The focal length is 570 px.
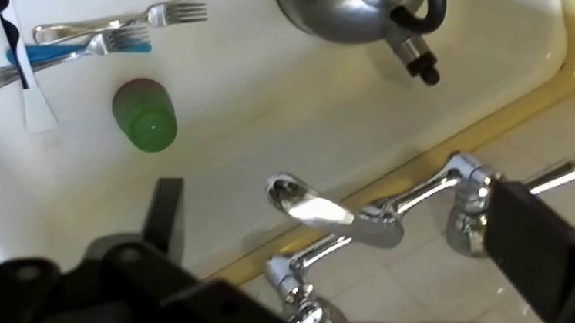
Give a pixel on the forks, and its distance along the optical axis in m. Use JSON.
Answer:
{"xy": [156, 15], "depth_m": 0.692}

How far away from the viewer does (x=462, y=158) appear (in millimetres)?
565

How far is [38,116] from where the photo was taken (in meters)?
0.684

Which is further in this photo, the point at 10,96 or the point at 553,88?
the point at 553,88

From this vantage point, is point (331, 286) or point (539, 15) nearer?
point (331, 286)

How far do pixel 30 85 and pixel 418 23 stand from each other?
46.3 cm

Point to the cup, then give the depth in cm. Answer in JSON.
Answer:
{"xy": [146, 116], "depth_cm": 63.3}

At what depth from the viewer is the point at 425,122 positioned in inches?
29.39

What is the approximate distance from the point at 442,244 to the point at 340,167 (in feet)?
0.564

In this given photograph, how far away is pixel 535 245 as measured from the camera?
142mm

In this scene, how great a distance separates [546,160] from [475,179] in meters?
0.193

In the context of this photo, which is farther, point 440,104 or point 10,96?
point 440,104

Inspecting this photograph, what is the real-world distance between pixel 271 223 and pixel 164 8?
0.302m

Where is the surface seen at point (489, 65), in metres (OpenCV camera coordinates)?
(0.261, -0.126, 0.768)

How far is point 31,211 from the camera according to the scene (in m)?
0.708

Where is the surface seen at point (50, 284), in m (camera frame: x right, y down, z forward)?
(-0.044, 0.023, 0.102)

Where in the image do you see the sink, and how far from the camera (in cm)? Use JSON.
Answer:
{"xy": [230, 115], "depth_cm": 78.4}

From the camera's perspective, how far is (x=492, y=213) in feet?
0.542

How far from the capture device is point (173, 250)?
13.0 cm

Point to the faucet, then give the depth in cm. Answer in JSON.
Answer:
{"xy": [378, 222], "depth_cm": 50.4}

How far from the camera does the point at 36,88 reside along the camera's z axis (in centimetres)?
66.9
